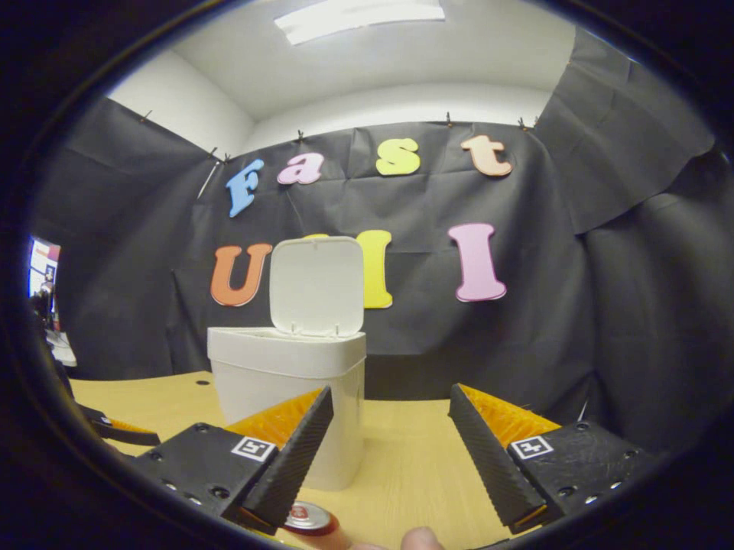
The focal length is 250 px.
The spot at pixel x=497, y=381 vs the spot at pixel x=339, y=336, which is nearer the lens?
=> the spot at pixel x=339, y=336
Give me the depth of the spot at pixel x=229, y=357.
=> about 25.1cm
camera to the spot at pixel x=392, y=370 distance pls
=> about 73.6cm
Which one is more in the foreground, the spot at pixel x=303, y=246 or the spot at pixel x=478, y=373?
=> the spot at pixel x=303, y=246
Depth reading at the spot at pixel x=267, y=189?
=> about 108.1cm
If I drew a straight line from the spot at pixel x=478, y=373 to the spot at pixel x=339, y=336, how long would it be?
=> about 53.0cm
